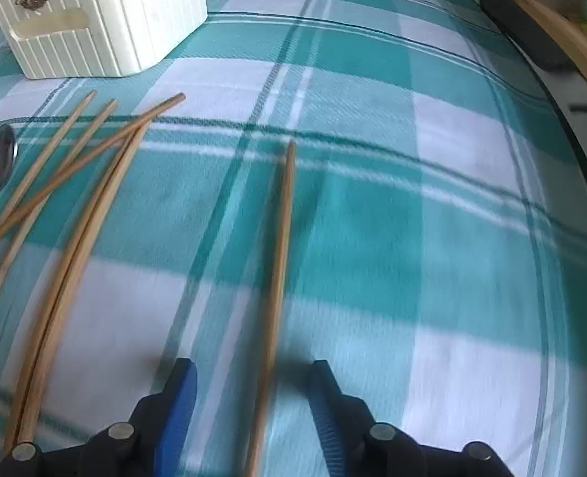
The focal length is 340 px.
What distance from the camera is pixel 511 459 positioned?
0.346 ft

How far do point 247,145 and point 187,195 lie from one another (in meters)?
0.044

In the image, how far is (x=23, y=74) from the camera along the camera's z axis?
0.224 meters

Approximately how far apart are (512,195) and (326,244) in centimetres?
13.4

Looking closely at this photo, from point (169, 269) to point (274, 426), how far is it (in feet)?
0.258

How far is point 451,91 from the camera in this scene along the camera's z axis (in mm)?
229

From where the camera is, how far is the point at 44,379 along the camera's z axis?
0.345 feet

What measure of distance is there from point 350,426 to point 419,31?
1.174ft

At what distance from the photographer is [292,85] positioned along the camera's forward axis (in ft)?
0.684

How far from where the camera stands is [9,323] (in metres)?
0.115

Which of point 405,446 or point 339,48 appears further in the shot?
point 339,48

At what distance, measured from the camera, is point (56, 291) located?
12.4 cm

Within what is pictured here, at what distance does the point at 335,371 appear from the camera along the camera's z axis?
4.83 inches

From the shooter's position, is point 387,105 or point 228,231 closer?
point 228,231

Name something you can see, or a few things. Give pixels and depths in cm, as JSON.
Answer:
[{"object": "metal spoon", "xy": [2, 157], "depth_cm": 14.8}]

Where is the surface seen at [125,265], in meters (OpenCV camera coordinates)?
(-0.075, 0.011, 0.137)

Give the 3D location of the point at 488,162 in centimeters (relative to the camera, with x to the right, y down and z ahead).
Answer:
(13.0, -5.3, 19.2)

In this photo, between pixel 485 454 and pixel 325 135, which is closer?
pixel 485 454
